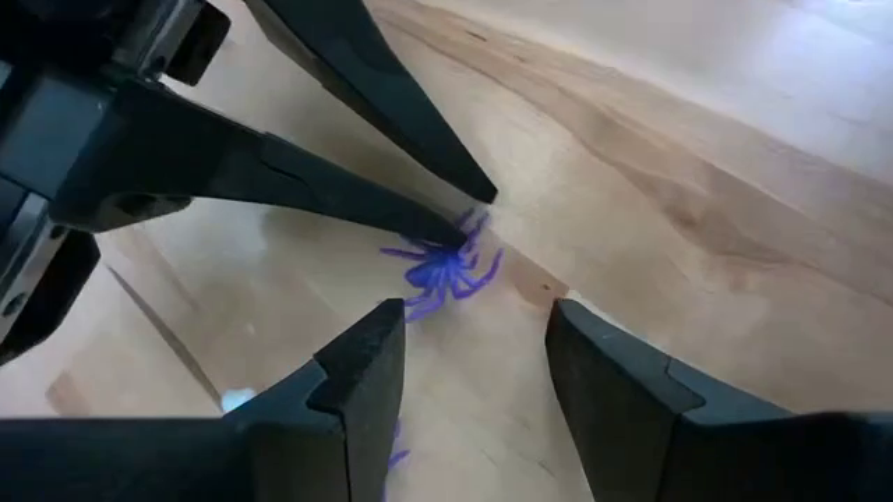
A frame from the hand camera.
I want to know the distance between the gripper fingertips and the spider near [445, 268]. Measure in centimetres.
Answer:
1.9 centimetres.
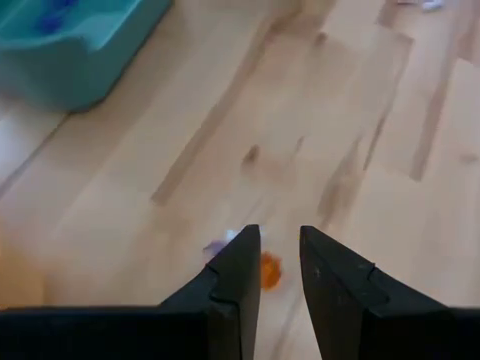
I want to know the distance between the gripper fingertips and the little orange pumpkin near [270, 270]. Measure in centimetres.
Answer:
11.1 centimetres.
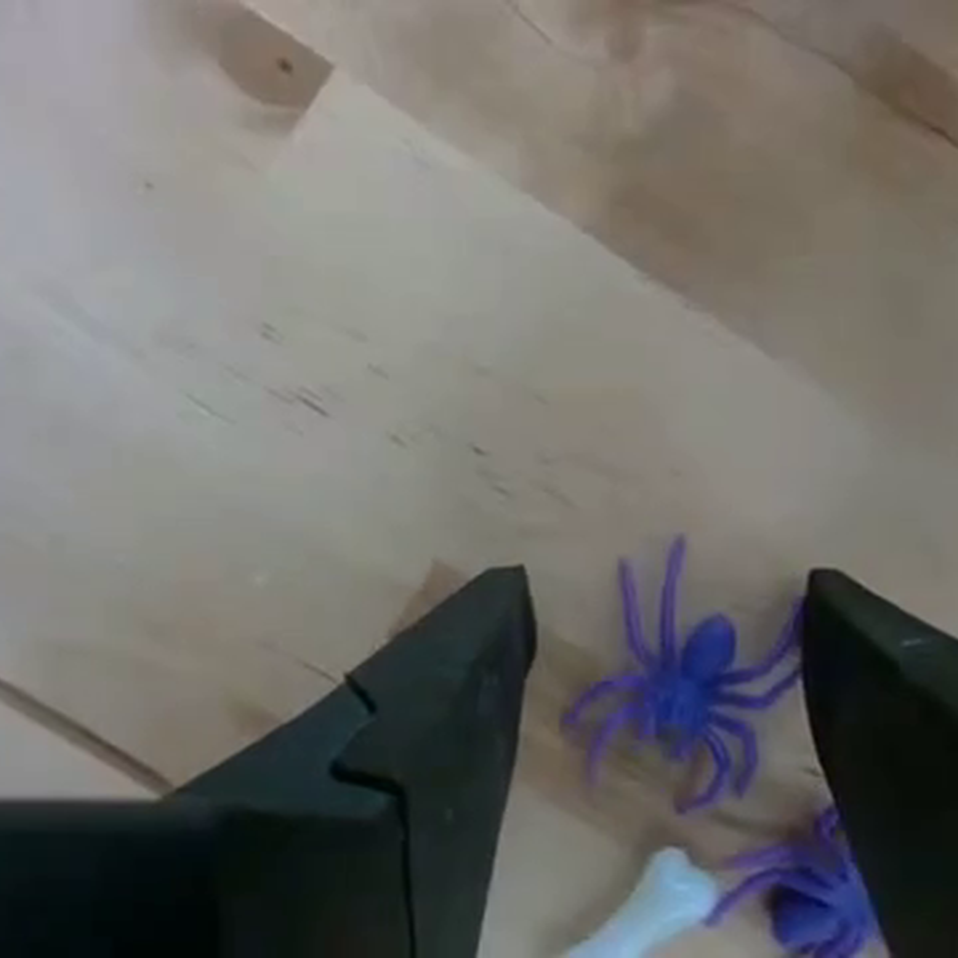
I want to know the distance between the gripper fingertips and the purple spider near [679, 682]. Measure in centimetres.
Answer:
0.8 centimetres.
